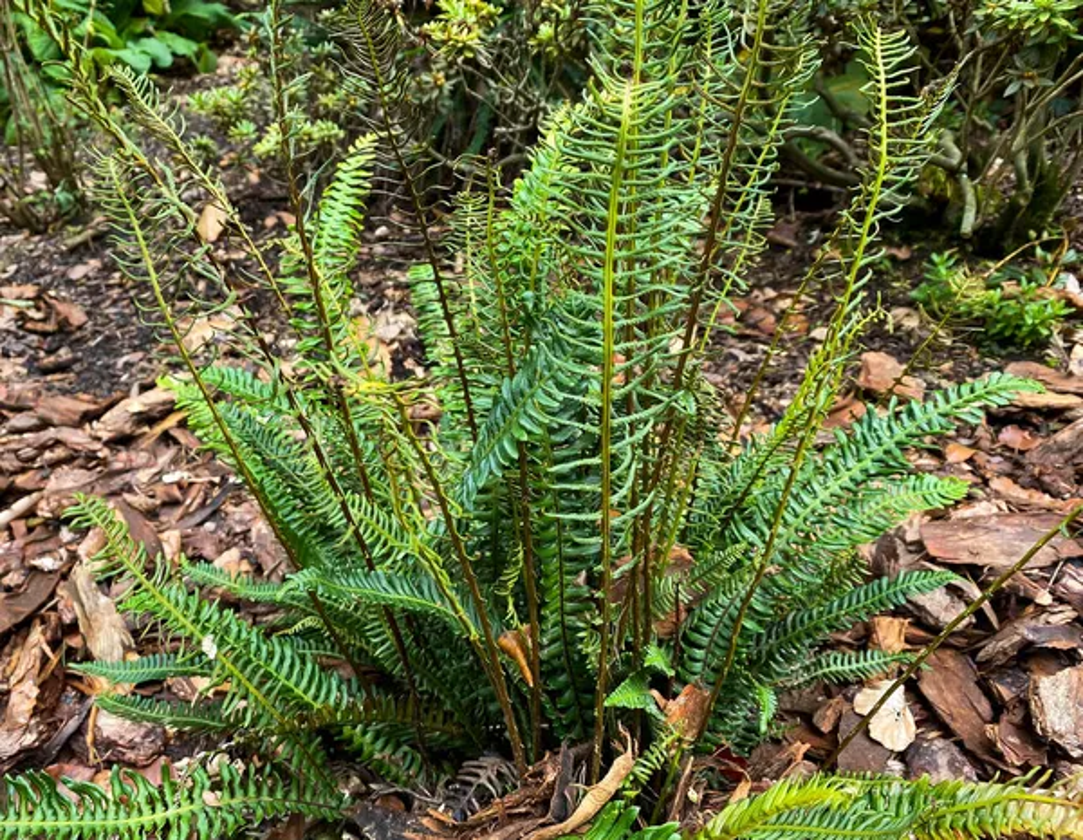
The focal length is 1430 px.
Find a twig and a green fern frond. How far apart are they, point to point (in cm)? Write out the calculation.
Twig: at (952, 629), depth ~ 82.1 cm
Green fern frond: at (145, 669), depth ~ 100.7 cm
Gap in the image plane ~ 51.8 cm
Depth gap = 100.7 - 82.1 = 18.6 cm
Distance = sqrt(gap in the image plane**2 + depth gap**2) = sqrt(51.8**2 + 18.6**2) = 55.0 cm
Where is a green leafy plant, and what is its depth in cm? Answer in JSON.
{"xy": [997, 298], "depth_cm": 132.5}
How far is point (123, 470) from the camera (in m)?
1.403
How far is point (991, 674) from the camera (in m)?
1.047
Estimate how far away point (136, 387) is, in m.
1.516
